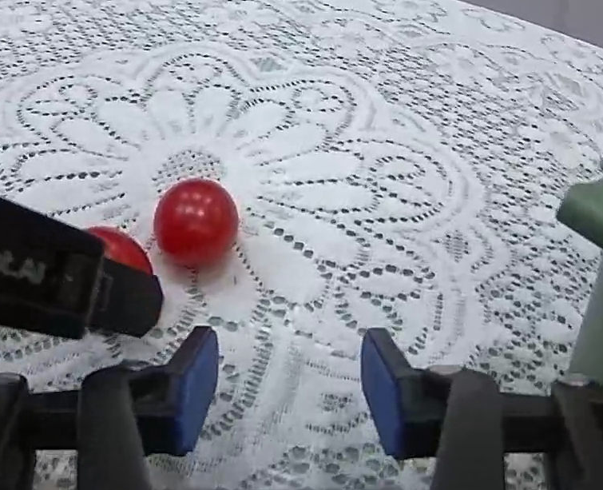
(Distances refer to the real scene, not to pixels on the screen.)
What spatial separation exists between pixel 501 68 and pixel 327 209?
20.6 centimetres

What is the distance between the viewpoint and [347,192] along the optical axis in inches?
10.04

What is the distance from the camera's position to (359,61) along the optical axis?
1.144 feet

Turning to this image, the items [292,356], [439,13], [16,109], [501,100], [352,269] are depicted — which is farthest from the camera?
[439,13]

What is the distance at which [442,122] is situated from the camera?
31.0 centimetres

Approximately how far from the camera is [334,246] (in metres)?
0.23

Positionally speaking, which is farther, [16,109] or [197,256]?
[16,109]

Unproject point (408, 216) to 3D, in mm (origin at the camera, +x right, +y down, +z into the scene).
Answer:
(45, -12, 250)

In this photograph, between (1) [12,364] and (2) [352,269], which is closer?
(1) [12,364]

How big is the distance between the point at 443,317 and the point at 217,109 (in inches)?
5.86

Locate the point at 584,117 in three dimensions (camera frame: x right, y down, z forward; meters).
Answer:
(0.180, -0.078, 0.344)

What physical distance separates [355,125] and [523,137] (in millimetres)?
98

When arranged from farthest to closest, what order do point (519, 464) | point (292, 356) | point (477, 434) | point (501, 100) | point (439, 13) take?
point (439, 13) → point (501, 100) → point (292, 356) → point (519, 464) → point (477, 434)

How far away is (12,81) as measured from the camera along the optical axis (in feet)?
0.94

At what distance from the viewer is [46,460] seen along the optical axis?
0.15 m

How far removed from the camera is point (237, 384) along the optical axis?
182 mm

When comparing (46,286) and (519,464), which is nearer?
(46,286)

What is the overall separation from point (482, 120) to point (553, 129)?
0.05 metres

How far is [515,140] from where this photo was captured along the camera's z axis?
310mm

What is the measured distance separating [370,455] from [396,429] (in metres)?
0.08

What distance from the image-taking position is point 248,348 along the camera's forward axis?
0.19 m

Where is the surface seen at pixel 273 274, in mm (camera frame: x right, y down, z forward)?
(-10, 11, 216)

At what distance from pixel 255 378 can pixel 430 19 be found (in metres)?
0.33
